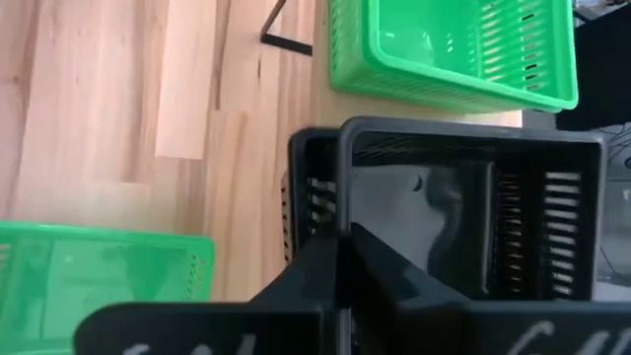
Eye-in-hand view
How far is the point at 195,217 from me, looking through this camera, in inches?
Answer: 11.5 inches.
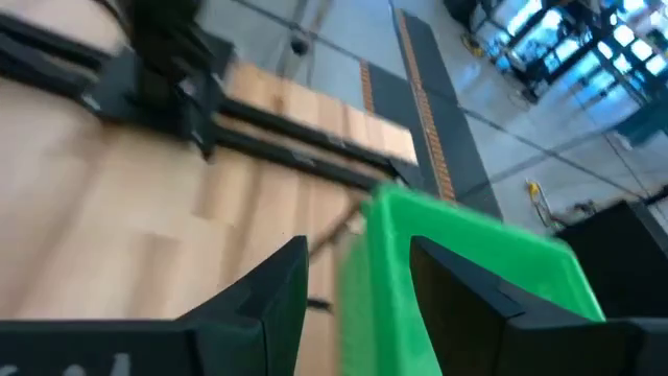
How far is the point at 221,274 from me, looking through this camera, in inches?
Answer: 12.6 inches.
